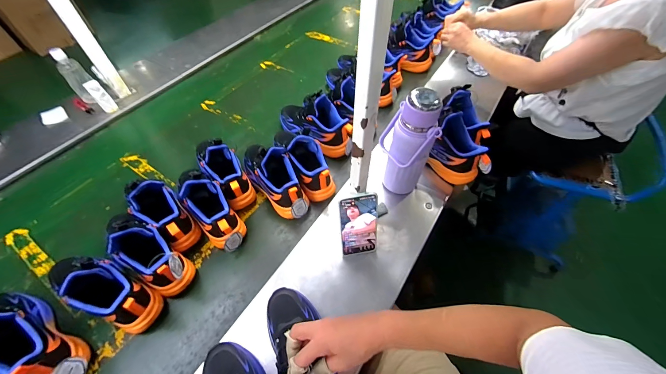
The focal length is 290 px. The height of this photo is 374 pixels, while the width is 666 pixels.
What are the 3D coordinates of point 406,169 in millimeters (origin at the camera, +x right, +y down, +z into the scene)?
(163, -38, 634)

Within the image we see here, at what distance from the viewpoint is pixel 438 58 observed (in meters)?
1.11

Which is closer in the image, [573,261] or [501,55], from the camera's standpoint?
[501,55]

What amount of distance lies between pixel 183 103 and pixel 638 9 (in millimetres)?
1222

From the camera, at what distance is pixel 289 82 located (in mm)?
1058

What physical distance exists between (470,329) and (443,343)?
36 millimetres

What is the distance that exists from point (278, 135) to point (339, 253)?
0.40 metres

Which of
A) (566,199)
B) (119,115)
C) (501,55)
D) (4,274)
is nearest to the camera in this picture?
(4,274)

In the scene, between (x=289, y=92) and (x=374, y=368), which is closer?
(x=374, y=368)

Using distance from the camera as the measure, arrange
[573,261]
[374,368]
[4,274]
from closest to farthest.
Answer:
[374,368] → [4,274] → [573,261]

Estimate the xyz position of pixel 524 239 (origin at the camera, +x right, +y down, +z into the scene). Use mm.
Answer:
(890, 245, 1321)

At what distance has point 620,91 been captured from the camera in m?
0.73

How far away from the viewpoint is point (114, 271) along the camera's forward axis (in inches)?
20.84

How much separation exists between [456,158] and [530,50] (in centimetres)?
84.8

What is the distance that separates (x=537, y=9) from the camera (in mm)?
936

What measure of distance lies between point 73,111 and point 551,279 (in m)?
2.00

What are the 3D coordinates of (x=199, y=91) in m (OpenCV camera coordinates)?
(-0.475, -0.339, 1.013)

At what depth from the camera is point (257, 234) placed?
69.4cm

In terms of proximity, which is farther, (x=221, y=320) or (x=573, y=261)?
(x=573, y=261)

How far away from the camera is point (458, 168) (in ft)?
2.32

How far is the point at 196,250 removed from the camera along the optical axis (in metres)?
0.66

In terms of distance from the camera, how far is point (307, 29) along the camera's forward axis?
1.29 metres

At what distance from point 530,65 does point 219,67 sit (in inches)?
40.85
